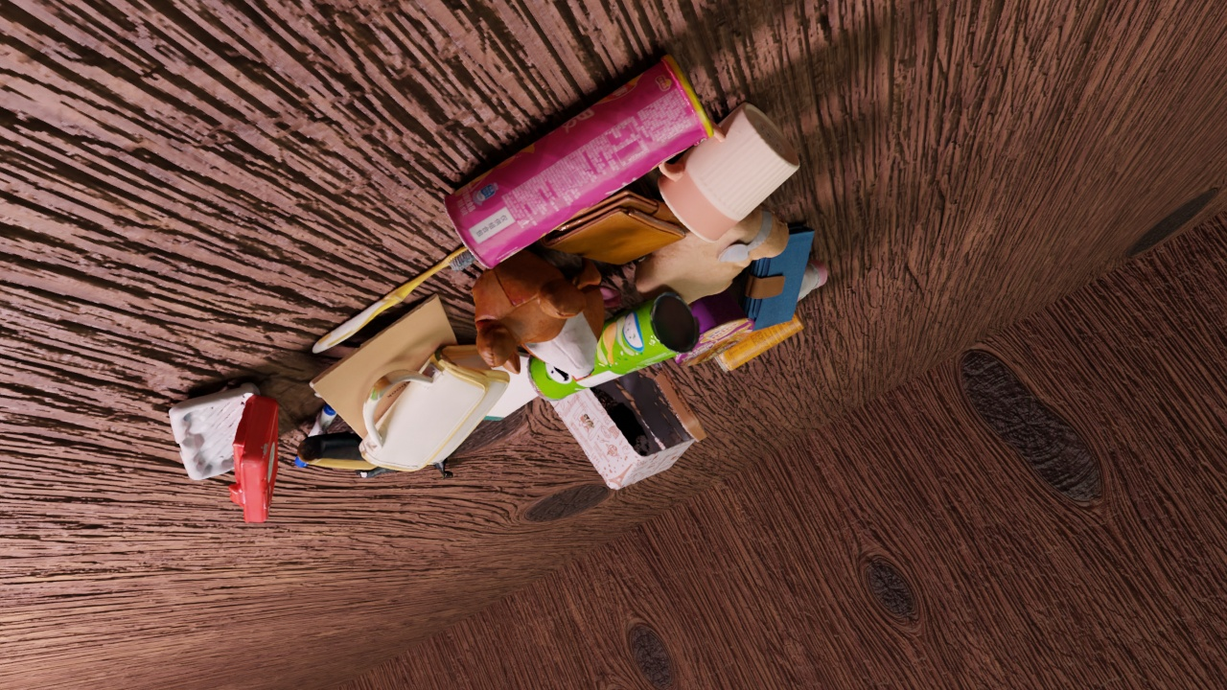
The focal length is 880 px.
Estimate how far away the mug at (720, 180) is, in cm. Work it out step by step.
Edge pixels: (675, 216), (781, 131)
Actual size across the view ≈ 12.4 cm
Apparent size = √((781 - 675)² + (216 - 131)²) = 136 px
Distance = focal length × actual size / apparent size = 880 × 12.4 / 136 = 80.2 cm
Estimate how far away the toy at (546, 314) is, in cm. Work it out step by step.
Edge pixels: (475, 314), (604, 314)
Actual size across the view ≈ 13.3 cm
Apparent size = 604 - 475 = 129 px
Distance = focal length × actual size / apparent size = 880 × 13.3 / 129 = 90.7 cm
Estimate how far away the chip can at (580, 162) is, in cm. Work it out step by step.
Edge pixels: (457, 233), (695, 92)
Actual size across the view ≈ 21.9 cm
Apparent size = √((695 - 457)² + (233 - 92)²) = 277 px
Distance = focal length × actual size / apparent size = 880 × 21.9 / 277 = 69.6 cm
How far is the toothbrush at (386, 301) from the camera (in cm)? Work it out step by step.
Edge pixels: (313, 353), (469, 253)
Actual size across the view ≈ 17.1 cm
Apparent size = √((469 - 313)² + (353 - 253)²) = 185 px
Distance = focal length × actual size / apparent size = 880 × 17.1 / 185 = 81.3 cm
